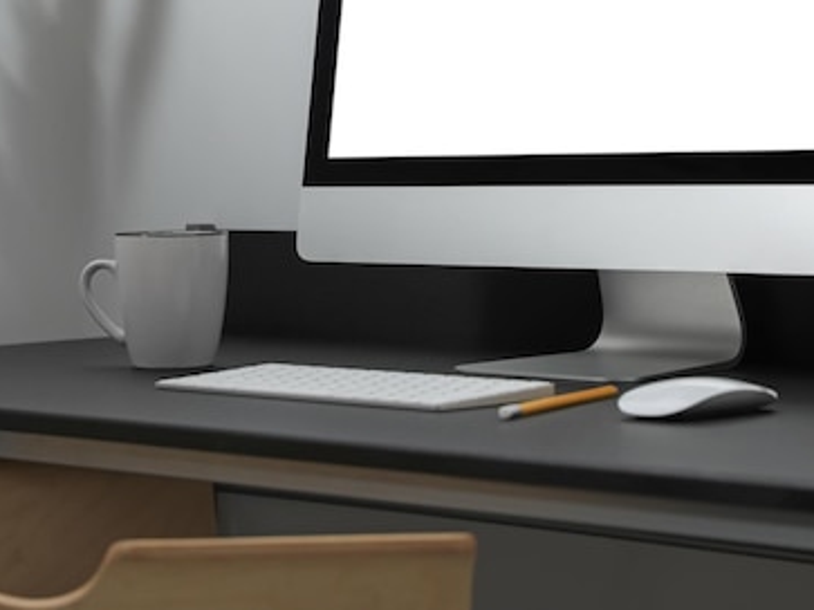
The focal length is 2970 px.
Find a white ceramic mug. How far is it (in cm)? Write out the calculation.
Position in the image: (164, 294)
Endpoints: (149, 368), (178, 232)
Size in the image = √((178 − 149)² + (368 − 232)²) = 139 px
True size ≈ 10.5 cm
Distance from the camera = focal length × true size / size in the image = 2970 × 10.5 / 139 = 224.4 cm
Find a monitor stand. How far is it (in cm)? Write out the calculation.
Position in the image: (644, 330)
Endpoints: (460, 371), (736, 306)
Size in the image = √((736 − 460)² + (371 − 306)²) = 284 px
True size ≈ 20.6 cm
Distance from the camera = focal length × true size / size in the image = 2970 × 20.6 / 284 = 215.4 cm
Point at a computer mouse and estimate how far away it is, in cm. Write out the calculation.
Position in the image: (694, 398)
Endpoints: (617, 402), (777, 395)
Size in the image = √((777 − 617)² + (402 − 395)²) = 160 px
True size ≈ 9.8 cm
Distance from the camera = focal length × true size / size in the image = 2970 × 9.8 / 160 = 181.9 cm
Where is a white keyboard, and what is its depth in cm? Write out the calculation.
Position in the image: (364, 386)
Endpoints: (158, 382), (552, 391)
Size in the image = √((552 − 158)² + (391 − 382)²) = 394 px
True size ≈ 26.4 cm
Distance from the camera = focal length × true size / size in the image = 2970 × 26.4 / 394 = 199.0 cm
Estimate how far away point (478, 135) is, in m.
2.21
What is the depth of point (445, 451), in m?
1.74
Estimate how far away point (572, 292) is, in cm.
233.1
